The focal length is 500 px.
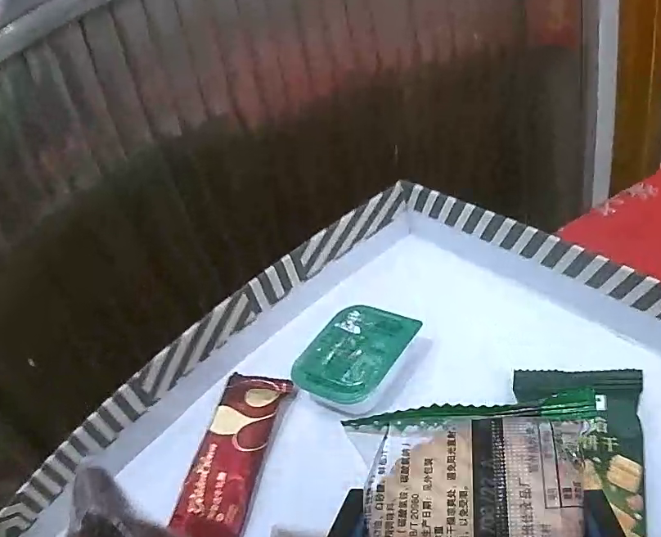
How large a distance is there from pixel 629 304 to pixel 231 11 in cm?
32.7

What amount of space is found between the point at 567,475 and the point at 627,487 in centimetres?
7.1

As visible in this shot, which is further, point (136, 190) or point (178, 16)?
point (136, 190)

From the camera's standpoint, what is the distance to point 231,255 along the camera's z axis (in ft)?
1.395

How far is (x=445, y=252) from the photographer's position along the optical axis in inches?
10.87

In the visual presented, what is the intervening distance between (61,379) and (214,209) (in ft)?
0.621

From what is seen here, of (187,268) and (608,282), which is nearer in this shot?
(608,282)

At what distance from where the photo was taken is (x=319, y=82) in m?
0.397

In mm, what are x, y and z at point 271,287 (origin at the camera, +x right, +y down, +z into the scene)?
(-30, 9, 253)

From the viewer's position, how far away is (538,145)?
1.845ft

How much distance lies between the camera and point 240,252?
429 mm

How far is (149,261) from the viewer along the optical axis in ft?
1.277

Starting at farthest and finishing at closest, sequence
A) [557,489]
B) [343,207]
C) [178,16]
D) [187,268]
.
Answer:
[343,207]
[187,268]
[178,16]
[557,489]

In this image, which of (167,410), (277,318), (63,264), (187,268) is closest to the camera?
(167,410)

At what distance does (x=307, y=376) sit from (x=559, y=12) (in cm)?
49.7

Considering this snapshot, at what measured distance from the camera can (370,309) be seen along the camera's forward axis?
23.4 centimetres

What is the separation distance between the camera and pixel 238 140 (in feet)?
1.268

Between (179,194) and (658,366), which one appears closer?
(658,366)

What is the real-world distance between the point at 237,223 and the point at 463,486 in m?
0.348

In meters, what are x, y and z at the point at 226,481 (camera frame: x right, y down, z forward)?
(-0.047, 0.084, 0.192)

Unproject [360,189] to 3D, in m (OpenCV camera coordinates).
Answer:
(0.025, -0.073, 0.466)

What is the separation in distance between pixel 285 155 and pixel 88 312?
201mm

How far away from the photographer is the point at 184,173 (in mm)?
376
